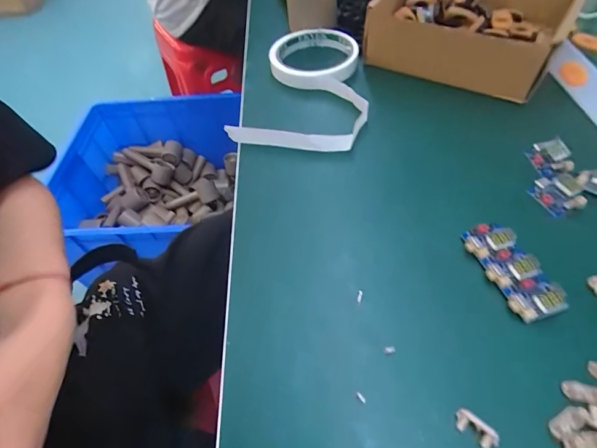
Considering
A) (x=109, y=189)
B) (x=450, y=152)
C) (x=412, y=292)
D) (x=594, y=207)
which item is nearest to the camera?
(x=594, y=207)

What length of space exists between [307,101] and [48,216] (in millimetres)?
262

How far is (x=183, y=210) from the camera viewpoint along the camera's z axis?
102.0 cm

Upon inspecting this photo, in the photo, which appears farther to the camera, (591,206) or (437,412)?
(437,412)

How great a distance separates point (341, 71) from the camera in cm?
34.7

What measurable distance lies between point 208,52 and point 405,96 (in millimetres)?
773

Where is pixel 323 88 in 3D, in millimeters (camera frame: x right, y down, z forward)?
(25, -134, 354)

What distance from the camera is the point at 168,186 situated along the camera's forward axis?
1051mm

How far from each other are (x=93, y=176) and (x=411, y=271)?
36.78 inches

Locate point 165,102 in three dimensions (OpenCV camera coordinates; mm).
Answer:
(-373, -342, 1010)

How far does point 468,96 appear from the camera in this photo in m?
0.329

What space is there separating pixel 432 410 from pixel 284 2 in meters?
0.485

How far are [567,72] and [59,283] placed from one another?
453 millimetres

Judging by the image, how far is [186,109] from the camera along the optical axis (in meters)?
1.007

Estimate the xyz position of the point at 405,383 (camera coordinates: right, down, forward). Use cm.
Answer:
(11.2, 16.6, 37.5)

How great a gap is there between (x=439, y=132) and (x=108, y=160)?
97.4 centimetres

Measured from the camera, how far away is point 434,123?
0.326 meters

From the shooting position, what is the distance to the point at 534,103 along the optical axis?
31.1cm

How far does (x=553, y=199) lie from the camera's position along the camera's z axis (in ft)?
0.817

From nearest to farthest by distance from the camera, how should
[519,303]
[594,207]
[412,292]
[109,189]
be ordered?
[519,303] → [594,207] → [412,292] → [109,189]

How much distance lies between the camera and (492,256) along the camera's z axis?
0.226m

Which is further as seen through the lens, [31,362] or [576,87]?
[576,87]

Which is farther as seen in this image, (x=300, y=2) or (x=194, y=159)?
(x=194, y=159)
